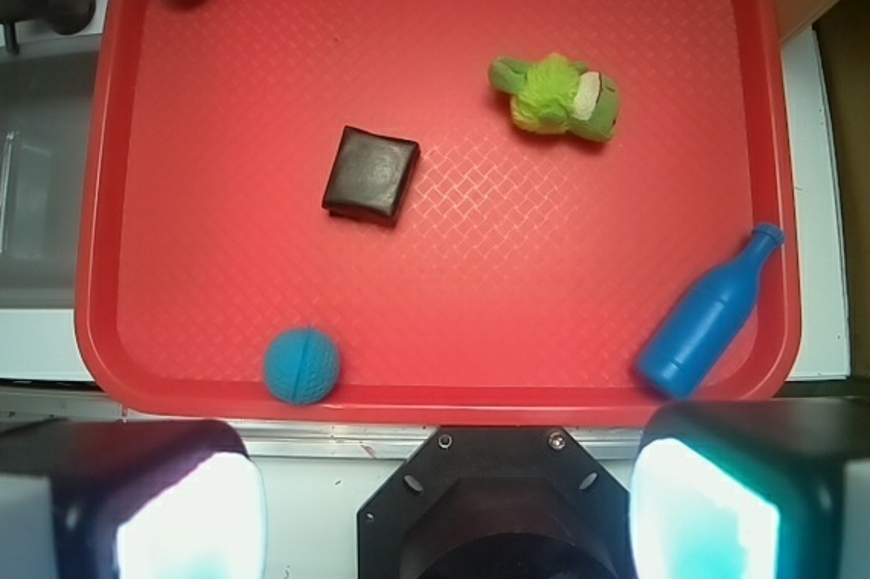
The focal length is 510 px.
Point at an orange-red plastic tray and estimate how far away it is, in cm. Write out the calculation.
Pixel: (537, 255)
Endpoints: (88, 165), (789, 172)
Apparent size = √((789 - 88)² + (172 - 165)²) = 701 px
Actual size ≈ 45.6 cm
Distance = focal length × actual size / apparent size = 510 × 45.6 / 701 = 33.2 cm
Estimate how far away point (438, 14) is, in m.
0.34
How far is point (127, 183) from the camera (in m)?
0.33
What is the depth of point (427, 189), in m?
0.33
